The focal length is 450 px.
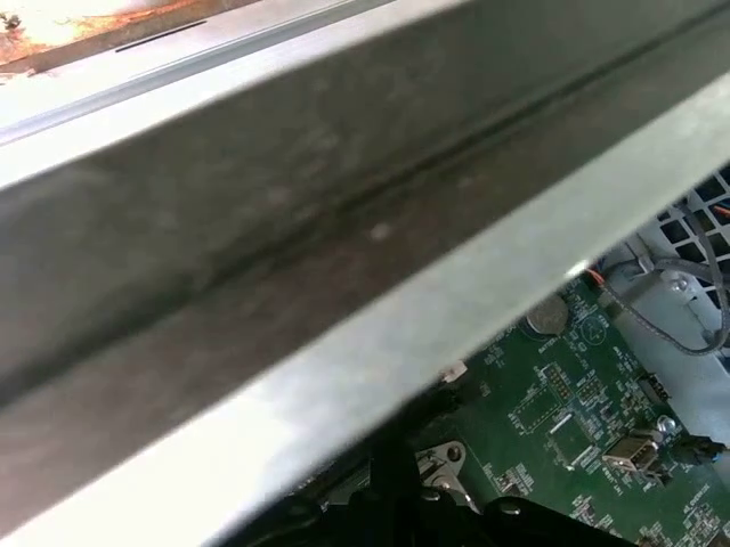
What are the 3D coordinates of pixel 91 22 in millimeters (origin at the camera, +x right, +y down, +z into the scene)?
(-122, -115, 199)

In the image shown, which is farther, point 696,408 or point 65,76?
point 696,408

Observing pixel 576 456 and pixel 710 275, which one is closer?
pixel 576 456

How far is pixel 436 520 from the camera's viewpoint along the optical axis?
0.297 ft

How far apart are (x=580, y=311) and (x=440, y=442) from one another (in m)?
0.087

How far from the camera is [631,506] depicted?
18.2cm

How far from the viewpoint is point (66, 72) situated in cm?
19.1

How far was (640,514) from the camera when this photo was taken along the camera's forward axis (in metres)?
0.182

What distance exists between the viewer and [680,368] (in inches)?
8.65

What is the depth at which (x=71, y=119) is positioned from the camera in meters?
0.187

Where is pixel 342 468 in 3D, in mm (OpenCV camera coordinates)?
(-8, 68, 160)

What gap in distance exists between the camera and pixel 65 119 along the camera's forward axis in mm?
186

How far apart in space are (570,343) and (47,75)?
25.1 cm

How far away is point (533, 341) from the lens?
19.1cm

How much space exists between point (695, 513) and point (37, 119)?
32.0 centimetres

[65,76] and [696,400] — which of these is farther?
[696,400]

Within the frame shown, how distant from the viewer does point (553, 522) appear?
8.6 cm

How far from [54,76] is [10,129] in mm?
29

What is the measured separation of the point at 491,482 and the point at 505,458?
1.1 cm

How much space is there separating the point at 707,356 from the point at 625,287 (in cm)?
5.2

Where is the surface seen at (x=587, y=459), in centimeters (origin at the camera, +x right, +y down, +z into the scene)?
(9.1, 7.4, 18.3)
